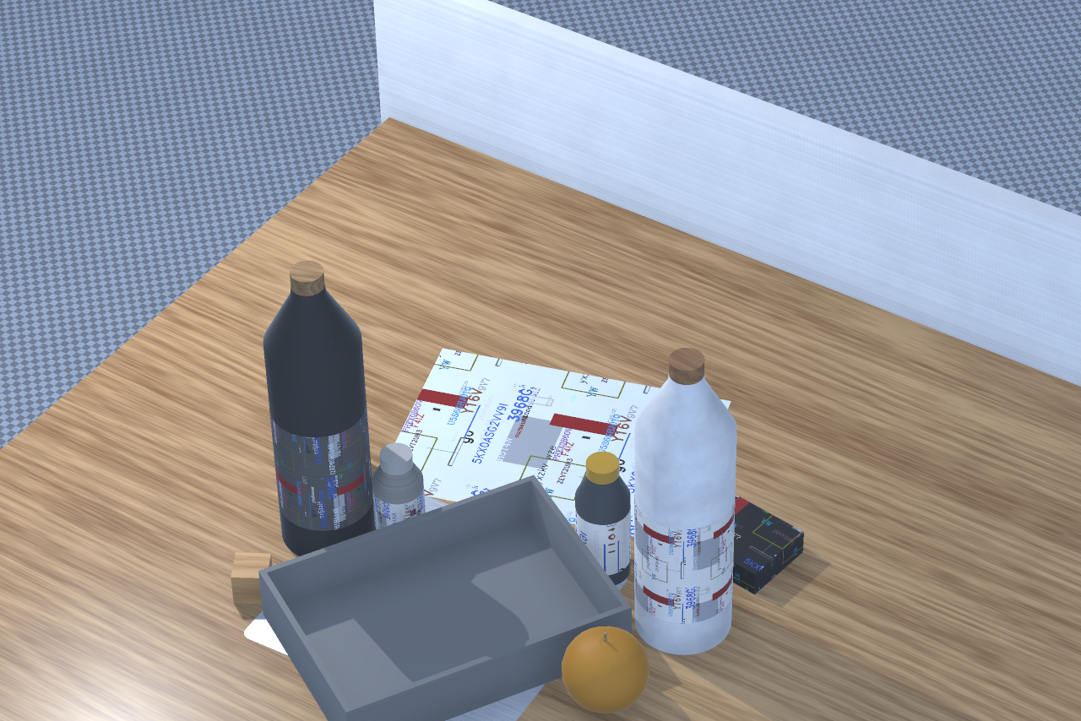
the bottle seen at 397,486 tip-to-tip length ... 7 centimetres
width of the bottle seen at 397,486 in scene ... 5 centimetres
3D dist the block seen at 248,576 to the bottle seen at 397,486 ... 16 centimetres
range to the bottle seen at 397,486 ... 292 centimetres
